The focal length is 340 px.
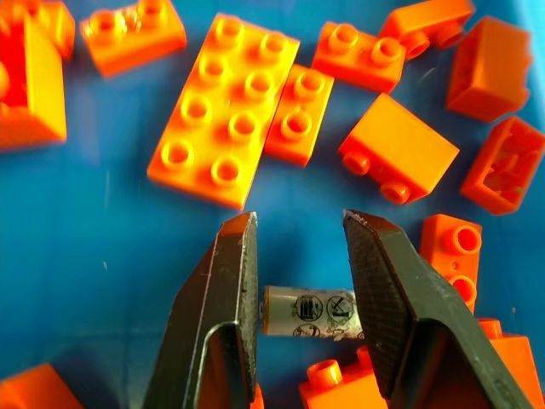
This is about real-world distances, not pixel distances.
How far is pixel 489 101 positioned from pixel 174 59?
4.57 inches

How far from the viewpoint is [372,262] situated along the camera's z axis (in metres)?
0.075

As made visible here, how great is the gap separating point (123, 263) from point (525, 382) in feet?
0.397

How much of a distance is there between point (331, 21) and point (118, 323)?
0.135 metres

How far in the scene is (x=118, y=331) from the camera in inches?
3.87

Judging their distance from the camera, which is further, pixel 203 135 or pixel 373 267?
pixel 203 135

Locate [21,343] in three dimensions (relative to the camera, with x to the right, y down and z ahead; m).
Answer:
(-0.070, 0.040, 0.095)

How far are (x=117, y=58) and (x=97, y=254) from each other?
6.5cm

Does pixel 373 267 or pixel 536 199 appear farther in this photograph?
pixel 536 199

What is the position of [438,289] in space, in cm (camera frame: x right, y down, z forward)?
(3.1, 1.6, 6.1)

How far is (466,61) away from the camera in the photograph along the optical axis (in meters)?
0.127

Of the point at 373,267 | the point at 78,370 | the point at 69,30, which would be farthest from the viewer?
the point at 69,30

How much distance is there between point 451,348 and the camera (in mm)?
54

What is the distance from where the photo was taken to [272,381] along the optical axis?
0.100 metres

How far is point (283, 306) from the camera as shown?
0.319 feet

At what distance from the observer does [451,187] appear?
12.3 centimetres

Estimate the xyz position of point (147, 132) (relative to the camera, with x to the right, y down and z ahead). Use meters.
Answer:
(-0.041, -0.024, 0.113)

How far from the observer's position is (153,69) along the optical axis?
12.0 cm

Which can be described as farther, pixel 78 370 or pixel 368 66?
pixel 368 66

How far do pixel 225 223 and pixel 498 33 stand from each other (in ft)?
0.408

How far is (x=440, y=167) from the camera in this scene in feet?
0.357

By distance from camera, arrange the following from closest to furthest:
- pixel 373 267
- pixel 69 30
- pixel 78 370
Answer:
pixel 373 267, pixel 78 370, pixel 69 30

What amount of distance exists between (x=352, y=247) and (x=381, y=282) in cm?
2.2
